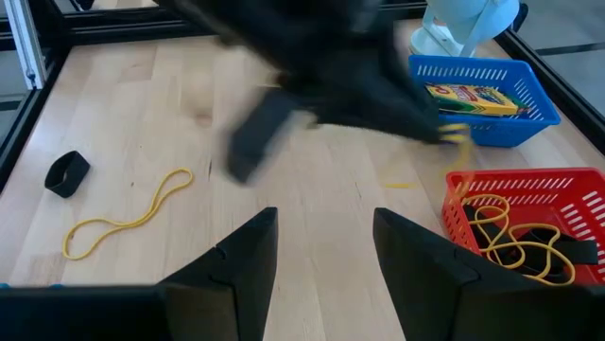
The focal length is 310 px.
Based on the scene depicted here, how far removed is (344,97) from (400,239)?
0.10m

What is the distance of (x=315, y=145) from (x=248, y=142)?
26.4cm

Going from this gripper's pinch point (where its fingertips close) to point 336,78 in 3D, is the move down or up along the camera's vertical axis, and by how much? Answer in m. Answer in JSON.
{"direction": "up", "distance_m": 0.063}

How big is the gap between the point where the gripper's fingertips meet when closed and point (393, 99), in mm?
91

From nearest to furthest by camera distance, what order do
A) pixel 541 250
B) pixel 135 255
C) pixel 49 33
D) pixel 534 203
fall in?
pixel 541 250
pixel 135 255
pixel 534 203
pixel 49 33

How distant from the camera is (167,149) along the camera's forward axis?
37.9cm

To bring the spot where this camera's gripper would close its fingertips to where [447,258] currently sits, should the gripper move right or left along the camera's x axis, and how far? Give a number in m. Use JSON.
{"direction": "right", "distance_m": 0.022}

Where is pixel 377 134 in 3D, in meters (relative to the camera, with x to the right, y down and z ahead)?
(0.098, -0.043, 0.395)

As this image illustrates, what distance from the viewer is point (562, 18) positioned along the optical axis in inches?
85.82

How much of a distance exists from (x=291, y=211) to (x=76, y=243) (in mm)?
220

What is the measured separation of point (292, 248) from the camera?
306mm

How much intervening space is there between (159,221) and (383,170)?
25.6cm

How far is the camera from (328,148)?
38.2 cm

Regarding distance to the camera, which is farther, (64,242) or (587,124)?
(587,124)

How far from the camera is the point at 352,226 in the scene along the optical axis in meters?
0.32

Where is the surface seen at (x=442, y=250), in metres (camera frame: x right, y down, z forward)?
(0.033, 0.019, 0.072)

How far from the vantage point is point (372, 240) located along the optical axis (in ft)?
1.02

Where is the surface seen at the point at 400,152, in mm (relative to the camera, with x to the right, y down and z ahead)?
(123, -20, 380)

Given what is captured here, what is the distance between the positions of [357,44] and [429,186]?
9.42 inches

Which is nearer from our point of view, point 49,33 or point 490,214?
point 490,214

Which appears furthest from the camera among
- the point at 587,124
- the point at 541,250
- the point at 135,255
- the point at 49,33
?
the point at 49,33

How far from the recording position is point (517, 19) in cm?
53.1

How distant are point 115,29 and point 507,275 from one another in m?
0.62

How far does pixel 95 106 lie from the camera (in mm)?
423

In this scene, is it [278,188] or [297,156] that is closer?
[278,188]

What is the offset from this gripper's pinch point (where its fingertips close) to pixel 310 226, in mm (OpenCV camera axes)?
(-1, 42, 211)

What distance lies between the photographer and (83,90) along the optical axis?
0.44 metres
